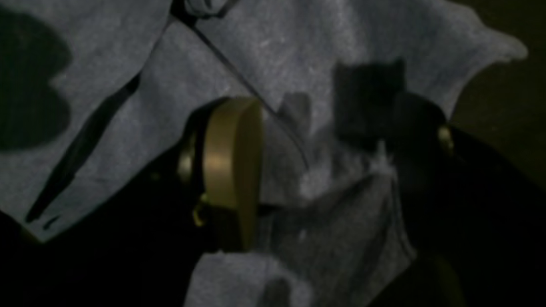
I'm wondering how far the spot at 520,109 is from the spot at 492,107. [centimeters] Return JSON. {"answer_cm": 1.9}
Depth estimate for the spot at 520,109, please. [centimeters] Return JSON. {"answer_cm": 20.9}
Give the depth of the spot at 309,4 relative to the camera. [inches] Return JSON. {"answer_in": 5.8}
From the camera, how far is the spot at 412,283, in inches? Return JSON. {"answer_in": 8.5}
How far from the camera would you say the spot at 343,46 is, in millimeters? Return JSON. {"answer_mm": 143}
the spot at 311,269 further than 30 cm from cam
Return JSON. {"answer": false}
